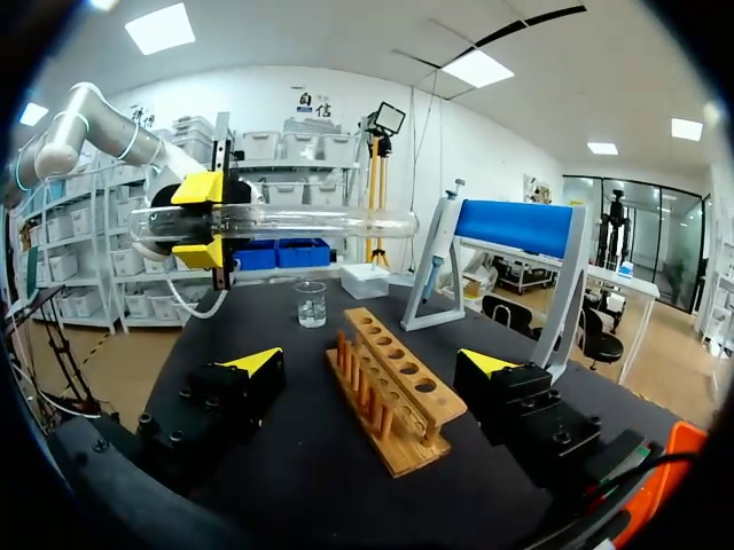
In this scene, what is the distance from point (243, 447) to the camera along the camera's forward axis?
0.184 m

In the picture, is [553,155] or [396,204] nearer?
[396,204]

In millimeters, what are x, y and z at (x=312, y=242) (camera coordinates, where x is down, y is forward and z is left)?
(-241, 2245, 564)

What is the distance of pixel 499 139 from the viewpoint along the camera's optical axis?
3.133 meters

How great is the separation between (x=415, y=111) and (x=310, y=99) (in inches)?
50.60

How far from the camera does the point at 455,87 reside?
225.3 cm

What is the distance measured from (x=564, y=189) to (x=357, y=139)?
5.460 metres

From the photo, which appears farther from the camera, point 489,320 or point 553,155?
point 553,155

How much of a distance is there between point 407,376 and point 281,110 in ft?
8.505

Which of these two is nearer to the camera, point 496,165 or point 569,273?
point 569,273

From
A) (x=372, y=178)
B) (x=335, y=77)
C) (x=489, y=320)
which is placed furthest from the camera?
(x=335, y=77)

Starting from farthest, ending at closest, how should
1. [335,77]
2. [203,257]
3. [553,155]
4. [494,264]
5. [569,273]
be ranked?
[553,155] > [494,264] > [335,77] > [569,273] > [203,257]

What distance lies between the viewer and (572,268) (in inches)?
8.15

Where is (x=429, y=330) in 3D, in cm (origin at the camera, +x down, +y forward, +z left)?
(13.2, 48.5, -12.0)

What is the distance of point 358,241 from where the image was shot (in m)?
2.053

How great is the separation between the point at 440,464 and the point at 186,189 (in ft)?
1.021

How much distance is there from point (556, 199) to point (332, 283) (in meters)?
5.794

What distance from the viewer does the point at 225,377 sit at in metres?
0.067

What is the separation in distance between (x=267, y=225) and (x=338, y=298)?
0.536m

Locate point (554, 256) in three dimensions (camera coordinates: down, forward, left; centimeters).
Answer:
(-1.4, 24.0, -22.9)

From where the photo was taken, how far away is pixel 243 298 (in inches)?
23.92

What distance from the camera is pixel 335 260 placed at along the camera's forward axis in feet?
6.741

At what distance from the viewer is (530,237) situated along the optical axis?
274 mm
